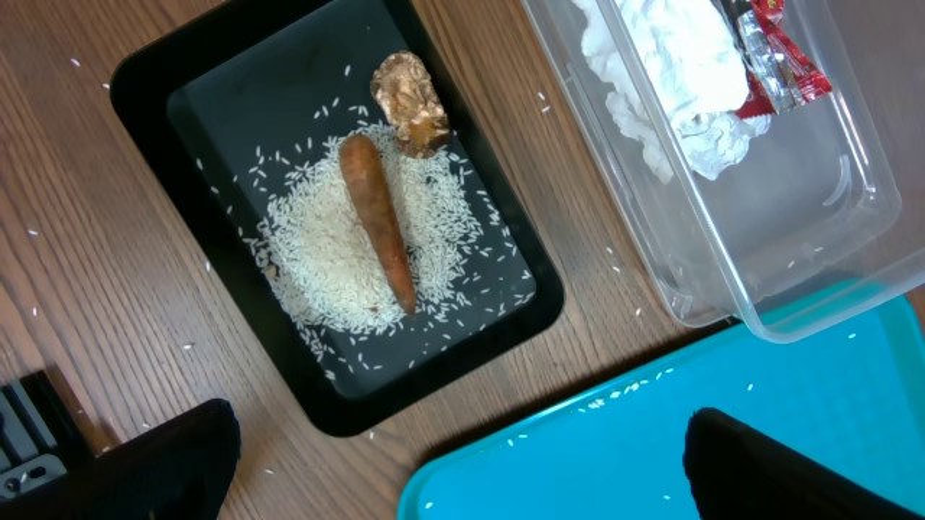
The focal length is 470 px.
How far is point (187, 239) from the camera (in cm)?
32.3
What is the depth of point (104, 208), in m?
0.317
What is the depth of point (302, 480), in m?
0.347
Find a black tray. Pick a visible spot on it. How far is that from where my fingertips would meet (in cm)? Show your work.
Where the fingertips would meet: pixel (459, 427), depth: about 9.5 cm
Black tray: pixel (223, 91), depth: about 31.2 cm
Ahead = object depth - fingertip depth = 31.2 - 9.5 = 21.7 cm
Right of the fingertips: about -16.1 cm
Down from the fingertips: about -14.7 cm
Straight-line distance = sqrt(ahead^2 + right^2 + down^2) = sqrt(21.7^2 + (-16.1)^2 + (-14.7)^2) = 30.8 cm
